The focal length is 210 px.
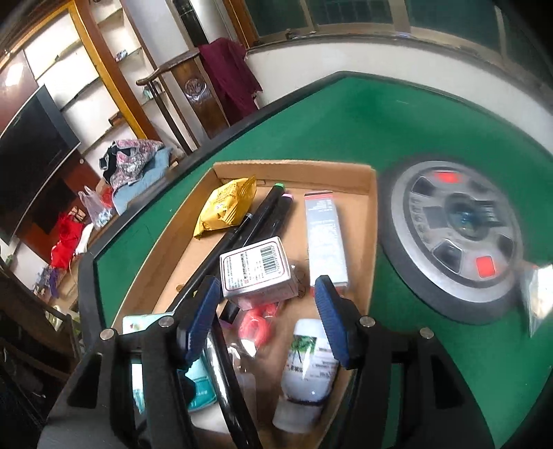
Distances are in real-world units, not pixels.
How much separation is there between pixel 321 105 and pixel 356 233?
321 mm

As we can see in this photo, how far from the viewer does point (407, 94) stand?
33.8 centimetres

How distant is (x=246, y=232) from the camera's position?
0.656 ft

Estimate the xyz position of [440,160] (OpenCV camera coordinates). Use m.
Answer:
(0.233, -0.090, 0.203)

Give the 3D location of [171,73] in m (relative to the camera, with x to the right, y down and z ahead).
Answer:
(-0.436, -0.713, 0.718)

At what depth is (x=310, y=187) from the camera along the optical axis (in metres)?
0.229

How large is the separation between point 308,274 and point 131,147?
4.861ft

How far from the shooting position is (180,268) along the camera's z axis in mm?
220

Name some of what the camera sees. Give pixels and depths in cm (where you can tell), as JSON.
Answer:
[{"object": "yellow snack packet", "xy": [225, 207], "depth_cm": 19.4}, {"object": "white bottle", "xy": [307, 366], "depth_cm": 10.2}, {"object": "shallow cardboard box", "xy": [371, 207]}, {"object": "small barcoded box", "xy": [257, 269], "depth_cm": 13.4}, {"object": "round grey control hub", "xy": [456, 238]}]

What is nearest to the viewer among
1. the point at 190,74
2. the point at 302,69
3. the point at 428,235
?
the point at 428,235

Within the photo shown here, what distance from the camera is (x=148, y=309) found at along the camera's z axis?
0.192m

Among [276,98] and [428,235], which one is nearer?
[428,235]

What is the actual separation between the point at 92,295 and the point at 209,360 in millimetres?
261

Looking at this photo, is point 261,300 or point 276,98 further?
point 276,98

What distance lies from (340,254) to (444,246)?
110 millimetres

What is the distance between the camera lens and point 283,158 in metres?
0.292

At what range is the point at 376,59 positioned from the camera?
0.788 metres

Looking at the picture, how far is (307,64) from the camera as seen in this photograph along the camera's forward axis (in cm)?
112.9
